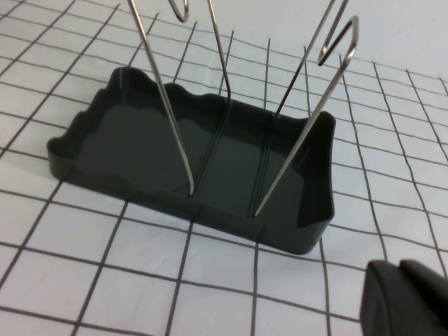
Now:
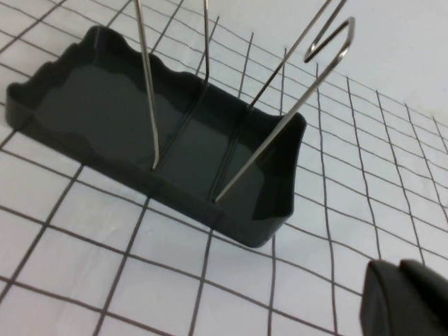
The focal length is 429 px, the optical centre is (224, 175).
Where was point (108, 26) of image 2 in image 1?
[130, 64]
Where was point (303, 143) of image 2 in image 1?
[337, 139]
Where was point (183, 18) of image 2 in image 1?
[199, 40]
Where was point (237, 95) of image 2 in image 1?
[263, 105]
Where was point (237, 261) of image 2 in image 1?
[287, 270]
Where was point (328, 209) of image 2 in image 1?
[374, 202]
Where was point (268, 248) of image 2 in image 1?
[316, 253]
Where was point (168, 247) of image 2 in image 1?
[217, 268]
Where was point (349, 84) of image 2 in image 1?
[377, 69]
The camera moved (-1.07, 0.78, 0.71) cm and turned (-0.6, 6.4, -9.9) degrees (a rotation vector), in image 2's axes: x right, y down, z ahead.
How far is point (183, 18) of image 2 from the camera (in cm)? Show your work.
Same point in image 1: (199, 40)
Lens distortion: small
Without the rotation = (199, 40) rotated by (0.6, -6.4, 9.9) degrees = (175, 27)
Disparity in y = 27 - 18 = 9 px, too small to triangulate
Depth: about 50.6 cm
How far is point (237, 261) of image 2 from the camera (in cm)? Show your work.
Same point in image 1: (287, 270)
Lens distortion: small
Without the rotation = (287, 270) rotated by (0.6, -6.4, 9.9) degrees = (222, 270)
Disparity in x = 222 - 237 = -15 px
Pixels from centre = 222 - 224 = -2 px
Depth = (focal length * move right - pixels from centre * move ahead) / disparity = (429 * (-1.07) - (-2) * 0.71) / (-15) = (-459.03 - (-1.42)) / (-15) = -457.61 / (-15) = 30.5 cm
